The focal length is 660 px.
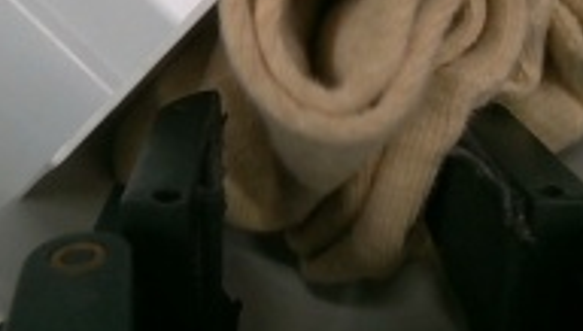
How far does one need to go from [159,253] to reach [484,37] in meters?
0.048

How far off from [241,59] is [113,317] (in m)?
0.029

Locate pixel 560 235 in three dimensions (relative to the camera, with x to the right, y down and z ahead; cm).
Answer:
(2.8, 0.7, 7.0)

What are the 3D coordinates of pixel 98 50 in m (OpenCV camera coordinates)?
(-0.042, -0.025, 0.142)

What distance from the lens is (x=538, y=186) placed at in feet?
0.233

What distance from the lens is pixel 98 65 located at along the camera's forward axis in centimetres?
14.3

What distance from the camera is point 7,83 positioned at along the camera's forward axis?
0.393ft

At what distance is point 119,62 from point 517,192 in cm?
9.7

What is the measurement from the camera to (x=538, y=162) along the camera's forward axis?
7.6cm

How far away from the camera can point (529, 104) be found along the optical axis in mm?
82

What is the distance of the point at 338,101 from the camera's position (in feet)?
0.242

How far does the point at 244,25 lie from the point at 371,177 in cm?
3.2

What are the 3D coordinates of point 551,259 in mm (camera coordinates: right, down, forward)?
(27, 10, 71)

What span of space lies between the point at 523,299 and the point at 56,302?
48 mm

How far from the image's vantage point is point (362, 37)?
0.075m

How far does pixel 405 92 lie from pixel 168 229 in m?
0.030

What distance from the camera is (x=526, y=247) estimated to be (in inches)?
2.78

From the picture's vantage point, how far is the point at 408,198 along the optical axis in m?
0.080
